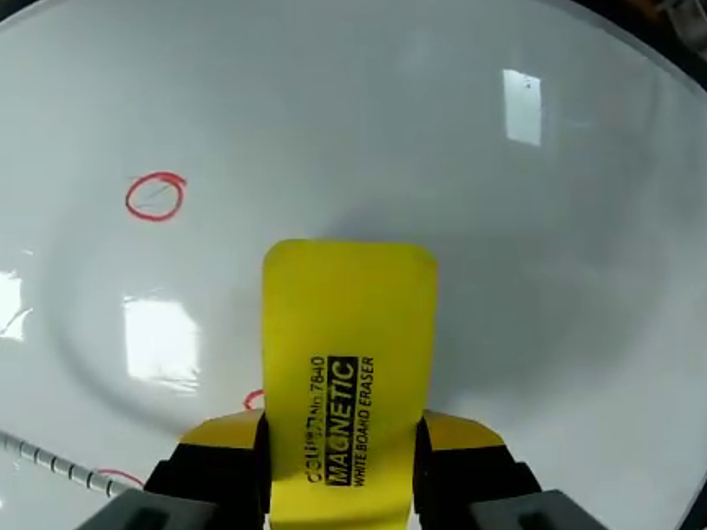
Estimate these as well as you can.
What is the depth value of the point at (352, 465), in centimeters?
roughly 8.4 cm
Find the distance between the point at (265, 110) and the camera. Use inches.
roughly 5.2 in
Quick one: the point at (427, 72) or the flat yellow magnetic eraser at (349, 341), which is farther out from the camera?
the point at (427, 72)
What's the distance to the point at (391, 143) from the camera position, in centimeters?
roughly 13.4 cm
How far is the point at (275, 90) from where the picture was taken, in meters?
roughly 0.131 m
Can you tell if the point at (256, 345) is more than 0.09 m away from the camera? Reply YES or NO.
YES
